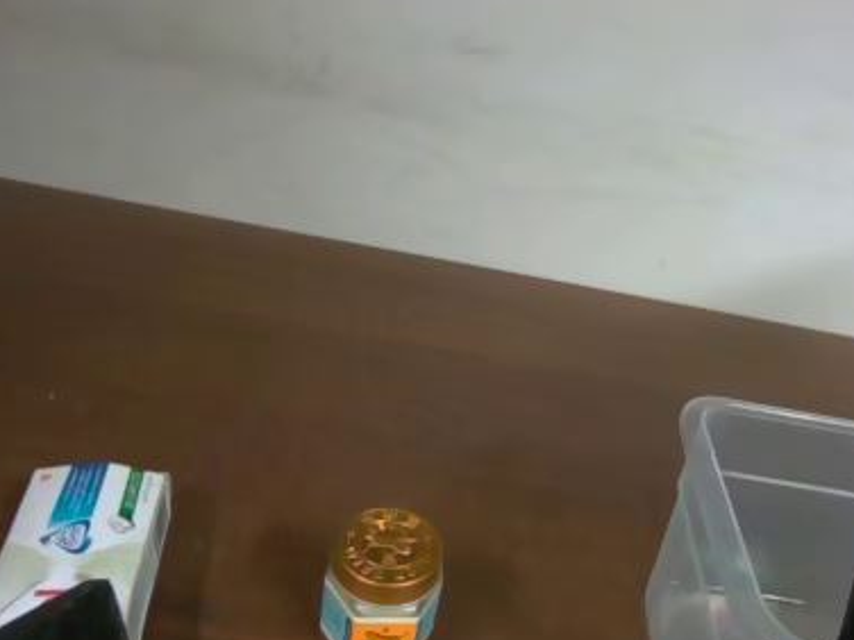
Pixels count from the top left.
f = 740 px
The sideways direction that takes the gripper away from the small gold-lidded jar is right.
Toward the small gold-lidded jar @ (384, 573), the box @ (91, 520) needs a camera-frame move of 112 millimeters to the right, 13 millimeters down and 19 millimeters back.
